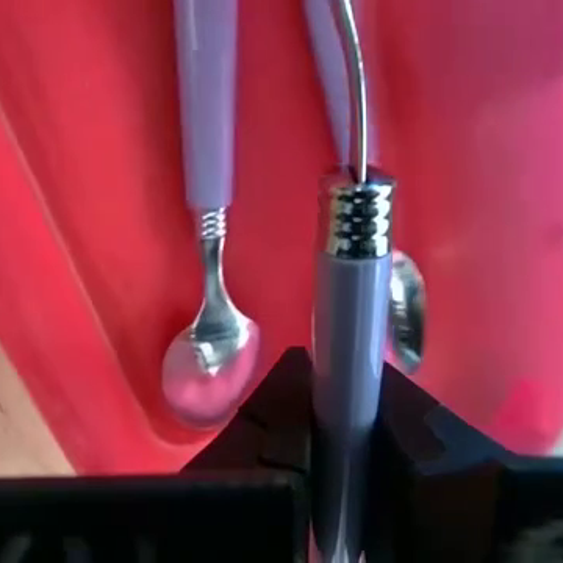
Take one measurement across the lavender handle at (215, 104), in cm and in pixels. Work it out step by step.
Real size ≈ 1.4 cm
Opposite edges: (182, 104), (233, 104)
Size in pixels = 233 − 182 = 51 px
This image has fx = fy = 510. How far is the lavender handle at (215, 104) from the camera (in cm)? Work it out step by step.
Depth = focal length × real size ÷ size in pixels = 510 × 1.4 ÷ 51 = 14.0 cm
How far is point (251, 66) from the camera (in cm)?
14.6
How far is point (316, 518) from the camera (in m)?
0.076
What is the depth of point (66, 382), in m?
0.156
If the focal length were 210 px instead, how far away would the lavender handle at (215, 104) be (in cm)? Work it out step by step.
Depth = focal length × real size ÷ size in pixels = 210 × 1.4 ÷ 51 = 5.8 cm
